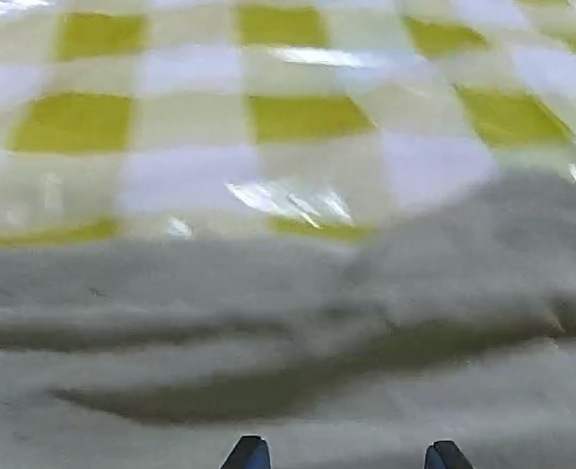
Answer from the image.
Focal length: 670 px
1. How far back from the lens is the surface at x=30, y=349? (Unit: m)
0.177 metres.
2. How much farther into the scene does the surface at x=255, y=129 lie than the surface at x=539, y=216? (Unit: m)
0.068 metres.
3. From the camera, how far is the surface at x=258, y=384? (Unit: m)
0.175 metres.
